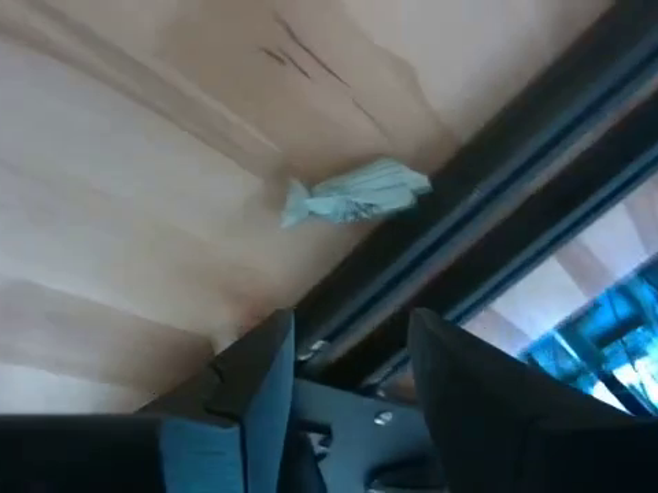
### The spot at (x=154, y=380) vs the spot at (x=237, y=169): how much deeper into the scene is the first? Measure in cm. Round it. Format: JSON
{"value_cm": 5}

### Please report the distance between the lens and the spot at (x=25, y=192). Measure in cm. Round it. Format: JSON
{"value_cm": 12}

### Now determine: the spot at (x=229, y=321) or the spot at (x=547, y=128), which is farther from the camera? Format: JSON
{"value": "spot at (x=229, y=321)"}

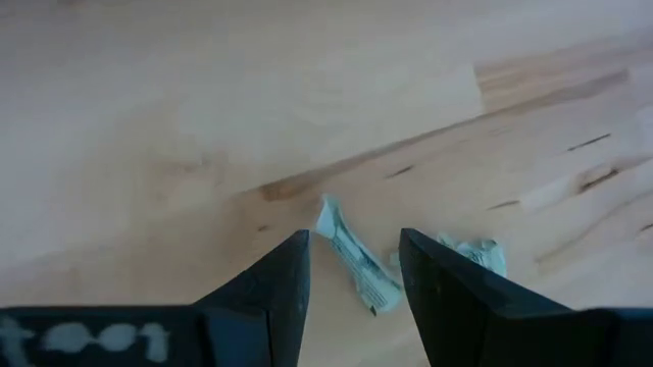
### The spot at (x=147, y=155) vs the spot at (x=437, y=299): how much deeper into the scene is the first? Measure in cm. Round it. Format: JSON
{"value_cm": 5}

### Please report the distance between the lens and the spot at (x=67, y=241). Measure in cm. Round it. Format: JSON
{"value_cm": 12}

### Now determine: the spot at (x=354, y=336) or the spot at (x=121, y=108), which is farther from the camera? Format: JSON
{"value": "spot at (x=354, y=336)"}

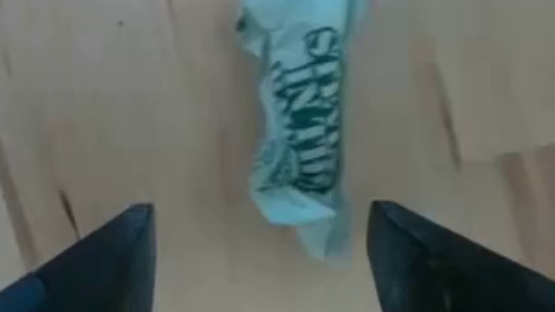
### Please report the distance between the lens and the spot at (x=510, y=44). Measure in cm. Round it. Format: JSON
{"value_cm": 11}

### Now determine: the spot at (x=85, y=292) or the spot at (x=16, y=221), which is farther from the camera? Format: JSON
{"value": "spot at (x=16, y=221)"}

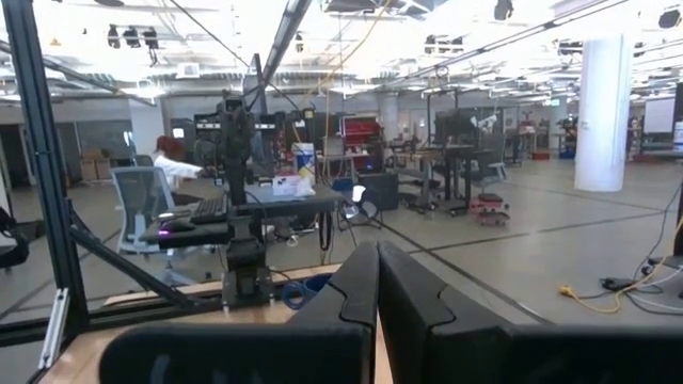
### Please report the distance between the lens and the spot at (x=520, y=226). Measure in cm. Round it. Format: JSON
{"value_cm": 419}

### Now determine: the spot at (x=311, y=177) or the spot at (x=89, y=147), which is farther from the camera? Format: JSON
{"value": "spot at (x=89, y=147)"}

